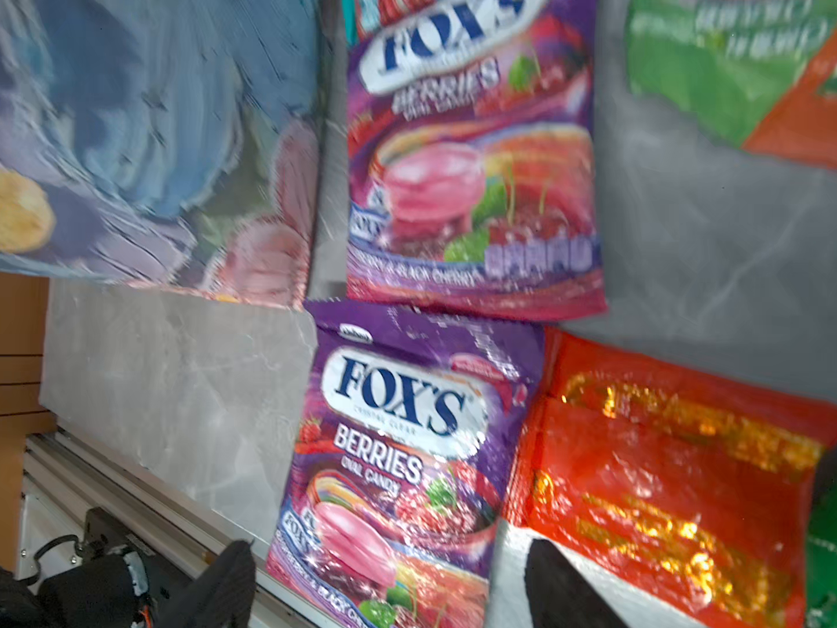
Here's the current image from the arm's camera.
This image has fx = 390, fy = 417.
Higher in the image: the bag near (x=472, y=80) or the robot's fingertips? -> The bag near (x=472, y=80).
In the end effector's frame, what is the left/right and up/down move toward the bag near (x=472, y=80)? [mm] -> 41 mm to the right, 105 mm up.
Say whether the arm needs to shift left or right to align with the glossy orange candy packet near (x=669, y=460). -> Right.
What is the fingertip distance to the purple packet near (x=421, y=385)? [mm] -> Approximately 100 mm.
